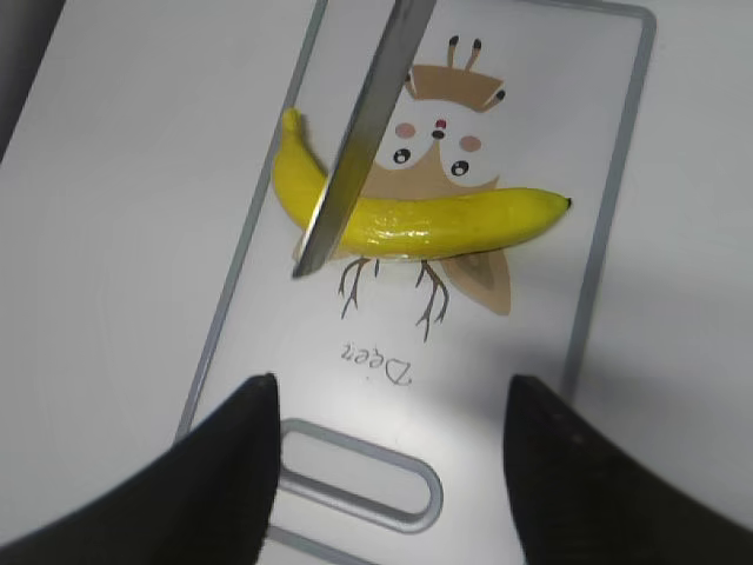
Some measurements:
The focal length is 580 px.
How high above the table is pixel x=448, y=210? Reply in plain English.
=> It's 39 mm up.
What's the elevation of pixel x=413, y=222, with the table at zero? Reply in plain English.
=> It's 38 mm up.
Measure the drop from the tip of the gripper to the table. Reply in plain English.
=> The tips are 232 mm up.
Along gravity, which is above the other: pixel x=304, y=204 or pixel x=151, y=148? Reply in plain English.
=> It's pixel x=304, y=204.
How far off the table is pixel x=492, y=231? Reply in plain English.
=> Its height is 36 mm.
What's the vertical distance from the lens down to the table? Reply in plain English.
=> The camera is at 355 mm.
